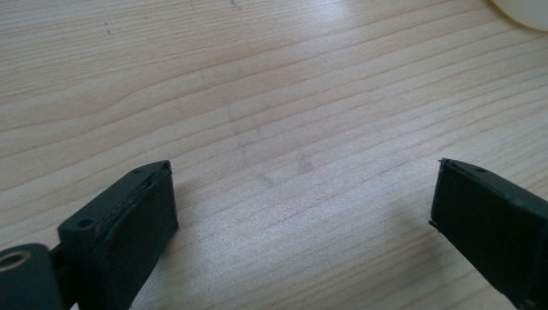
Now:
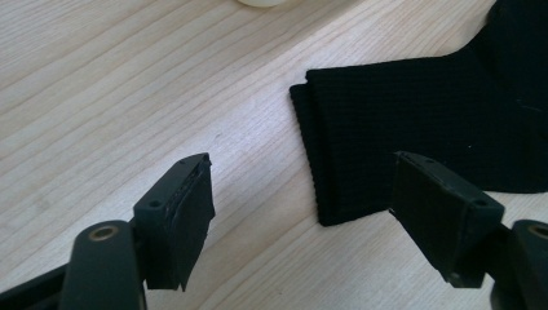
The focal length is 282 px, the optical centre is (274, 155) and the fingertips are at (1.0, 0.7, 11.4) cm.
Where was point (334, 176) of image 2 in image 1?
out of view
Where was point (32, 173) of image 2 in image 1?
[298, 129]
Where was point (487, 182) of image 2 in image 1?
out of view
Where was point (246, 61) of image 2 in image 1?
[526, 77]
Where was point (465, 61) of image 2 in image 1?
out of view
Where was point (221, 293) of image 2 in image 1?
out of view
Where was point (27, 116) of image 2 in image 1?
[300, 75]
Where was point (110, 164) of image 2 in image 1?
[381, 142]
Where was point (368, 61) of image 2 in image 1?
out of view
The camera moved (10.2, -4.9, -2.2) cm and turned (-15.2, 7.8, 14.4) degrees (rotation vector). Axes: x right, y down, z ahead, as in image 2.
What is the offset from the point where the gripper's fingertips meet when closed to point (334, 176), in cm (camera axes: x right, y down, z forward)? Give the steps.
Same point in image 1: out of view, so can't triangulate
Depth by eye ≈ 14.4 cm
Right of the camera = (x − centre x) × depth ÷ focal length = (334 − 274) × 14.4 ÷ 282 = 3.1 cm
Down from the camera = (y − centre y) × depth ÷ focal length = (176 − 155) × 14.4 ÷ 282 = 1.1 cm
From the fingertips = (right, down, depth) − fingertips = (3.1, 1.1, 14.4) − (1.0, 0.7, 11.4) = (2.1, 0.4, 3.0) cm
Between the fingers? no
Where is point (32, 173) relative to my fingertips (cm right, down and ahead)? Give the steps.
Same point in image 1: (298, 129)
Lens distortion: small
Without the rotation = (298, 129) rotated by (15.2, -7.8, -14.4) degrees = (243, 50)
Shift in x = 243 − 32 = 211 px
Pixels from centre = 243 − 274 = -31 px
Depth = (focal length × move right − pixels from centre × move ahead) ÷ shift = (282 × 10.2 − (-31) × (-2.2)) ÷ 211 = (2876.4 − 68.2) ÷ 211 = 2808.2 ÷ 211 = 13.3 cm
Right of the camera = (x − centre x) × depth ÷ focal length = (32 − 274) × 13.3 ÷ 282 = -11.4 cm
Down from the camera = (y − centre y) × depth ÷ focal length = (173 − 155) × 13.3 ÷ 282 = 0.8 cm
From the fingertips = (right, down, depth) − fingertips = (-11.4, 0.8, 13.3) − (1.0, 0.7, 11.4) = (-12.4, 0.1, 1.9) cm
Between the fingers? no
